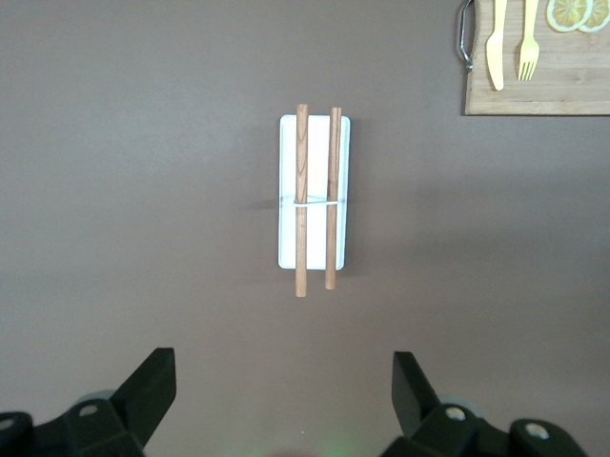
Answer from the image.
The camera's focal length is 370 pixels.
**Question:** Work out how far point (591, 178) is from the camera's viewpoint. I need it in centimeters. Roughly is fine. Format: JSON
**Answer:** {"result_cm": 58}

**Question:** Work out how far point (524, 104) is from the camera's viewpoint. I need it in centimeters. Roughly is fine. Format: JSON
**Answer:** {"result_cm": 54}

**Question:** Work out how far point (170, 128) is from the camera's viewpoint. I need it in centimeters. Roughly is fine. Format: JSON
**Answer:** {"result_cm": 56}

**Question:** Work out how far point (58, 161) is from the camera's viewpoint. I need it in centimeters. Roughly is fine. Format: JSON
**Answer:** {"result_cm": 57}

